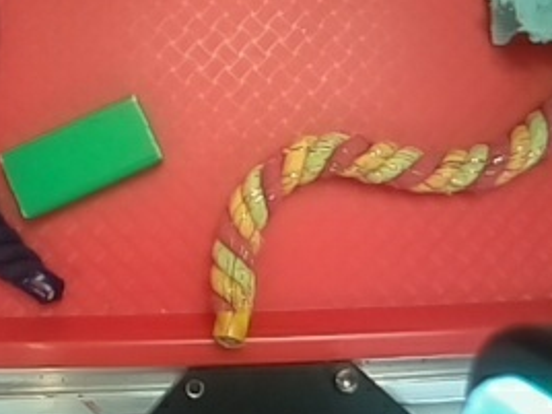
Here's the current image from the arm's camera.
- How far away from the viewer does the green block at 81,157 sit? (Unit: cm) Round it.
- Roughly 27 centimetres
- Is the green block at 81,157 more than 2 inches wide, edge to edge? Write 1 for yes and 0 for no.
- 0
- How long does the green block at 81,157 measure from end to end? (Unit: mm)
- Roughly 61 millimetres
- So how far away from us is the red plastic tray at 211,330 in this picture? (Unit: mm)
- Roughly 261 millimetres
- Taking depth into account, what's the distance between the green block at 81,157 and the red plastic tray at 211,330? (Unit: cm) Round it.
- Roughly 8 centimetres
